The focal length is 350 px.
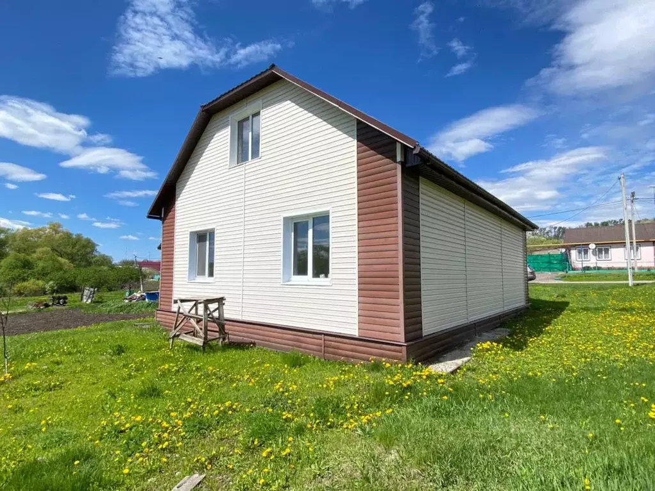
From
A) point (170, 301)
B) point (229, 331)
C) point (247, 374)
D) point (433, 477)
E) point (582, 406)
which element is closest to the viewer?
point (433, 477)

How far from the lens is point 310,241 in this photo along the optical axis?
7824 millimetres

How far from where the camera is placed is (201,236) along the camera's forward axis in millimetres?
10952

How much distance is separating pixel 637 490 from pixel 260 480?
2.67 m

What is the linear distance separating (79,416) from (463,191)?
8263 mm

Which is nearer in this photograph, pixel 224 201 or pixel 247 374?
pixel 247 374

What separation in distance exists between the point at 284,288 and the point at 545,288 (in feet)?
74.1

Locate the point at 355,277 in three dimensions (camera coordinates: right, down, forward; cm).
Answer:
(55, 62, 681)

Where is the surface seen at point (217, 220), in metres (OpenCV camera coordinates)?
(-3.15, -0.71, 10.00)

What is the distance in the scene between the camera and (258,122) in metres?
9.51

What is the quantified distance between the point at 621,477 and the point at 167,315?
11.7 meters

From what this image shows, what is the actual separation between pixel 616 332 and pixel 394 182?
703 cm

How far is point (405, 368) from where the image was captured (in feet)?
19.0

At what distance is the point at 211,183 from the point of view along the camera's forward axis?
1037cm

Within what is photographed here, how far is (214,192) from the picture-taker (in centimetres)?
1022

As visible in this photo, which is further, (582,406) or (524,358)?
(524,358)

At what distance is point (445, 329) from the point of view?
756 cm

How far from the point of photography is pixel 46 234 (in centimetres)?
5077

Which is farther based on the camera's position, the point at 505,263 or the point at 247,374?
the point at 505,263

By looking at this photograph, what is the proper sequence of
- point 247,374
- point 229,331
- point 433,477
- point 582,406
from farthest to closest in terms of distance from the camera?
point 229,331 > point 247,374 > point 582,406 > point 433,477

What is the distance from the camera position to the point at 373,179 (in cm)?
674

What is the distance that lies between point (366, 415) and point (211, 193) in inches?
322

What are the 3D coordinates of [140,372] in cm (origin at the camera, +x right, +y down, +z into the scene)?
(-350, 239, 654)
